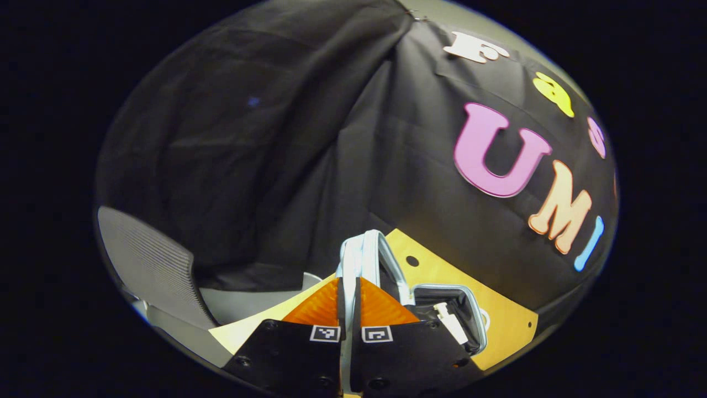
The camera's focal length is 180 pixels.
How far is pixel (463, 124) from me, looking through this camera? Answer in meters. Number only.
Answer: 0.458
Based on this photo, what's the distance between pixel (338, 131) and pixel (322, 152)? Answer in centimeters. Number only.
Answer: 11.8
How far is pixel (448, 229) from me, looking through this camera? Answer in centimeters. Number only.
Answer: 58.3
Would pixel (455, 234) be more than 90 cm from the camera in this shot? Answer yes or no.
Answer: no
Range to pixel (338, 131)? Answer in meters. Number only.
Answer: 0.661
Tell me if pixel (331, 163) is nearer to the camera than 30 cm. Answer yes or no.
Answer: no
